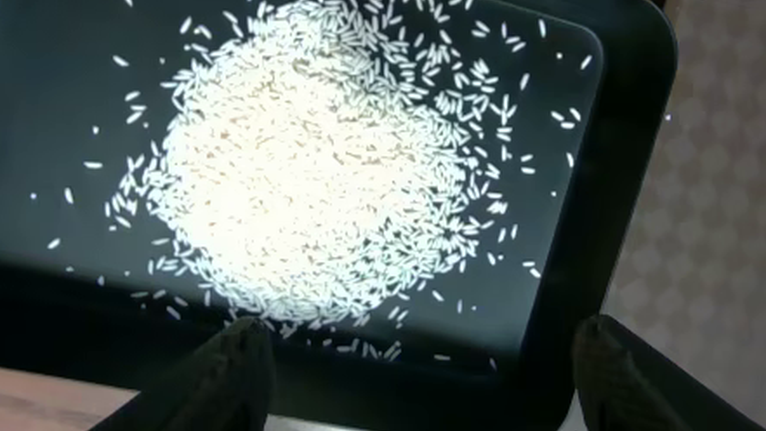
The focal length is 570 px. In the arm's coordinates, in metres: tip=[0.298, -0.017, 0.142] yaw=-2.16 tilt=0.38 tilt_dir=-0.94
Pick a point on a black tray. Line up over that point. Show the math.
Black tray: pixel (42, 329)
Spot straight below the gripper: (369, 191)
Offset right in the picture ≈ -0.127 m
Offset up in the picture ≈ -0.051 m
Picture right, in the arm's axes = (cos(yaw), sin(yaw)) = (cos(-2.16), sin(-2.16)) = (-0.556, -0.831)
Picture up, in the arm's axes = (-sin(yaw), cos(yaw)) = (0.831, -0.556)
Move = offset right × picture right + offset up × picture up = -0.127 × (-0.556, -0.831) + (-0.051) × (0.831, -0.556) = (0.028, 0.134) m
New position = tip + move = (0.298, -0.017) + (0.028, 0.134) = (0.326, 0.117) m
Distance to move = √(0.028² + 0.134²) = 0.137 m
Lined up already (within 0.02 m)? 0.137 ≥ 0.02, so no
